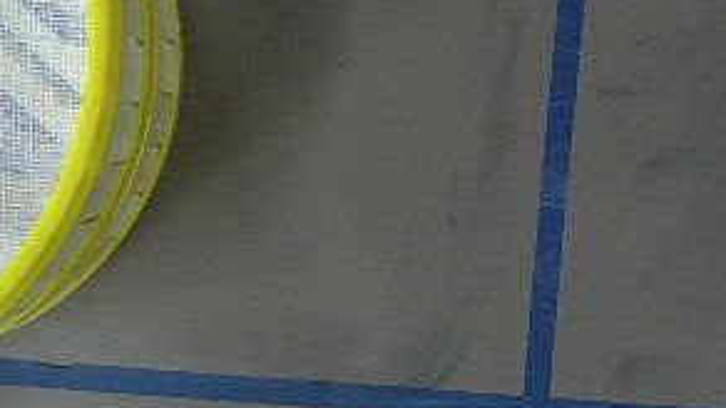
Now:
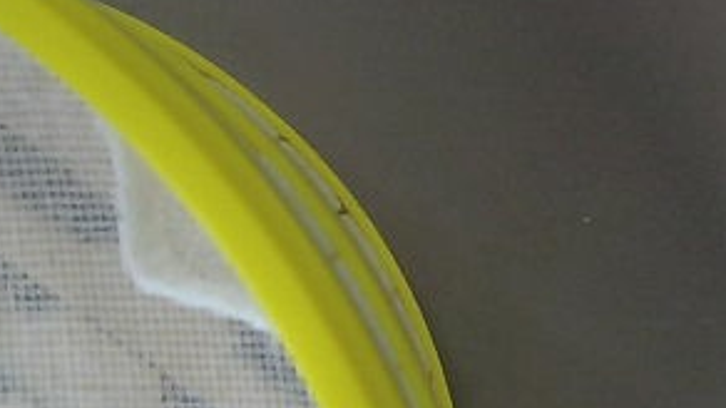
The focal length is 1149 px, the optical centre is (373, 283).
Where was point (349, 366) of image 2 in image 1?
out of view
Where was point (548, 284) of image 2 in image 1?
out of view
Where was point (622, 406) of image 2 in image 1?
[282, 30]
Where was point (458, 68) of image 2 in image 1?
out of view
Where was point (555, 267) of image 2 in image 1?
out of view
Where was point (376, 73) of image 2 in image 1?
out of view
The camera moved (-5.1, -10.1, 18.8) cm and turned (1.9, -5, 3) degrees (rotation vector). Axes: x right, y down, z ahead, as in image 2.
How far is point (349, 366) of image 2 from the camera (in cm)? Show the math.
Same point in image 1: out of view, so can't triangulate
Depth by eye: about 10.4 cm
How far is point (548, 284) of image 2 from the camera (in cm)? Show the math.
Same point in image 1: out of view, so can't triangulate
Depth by eye: about 23.1 cm
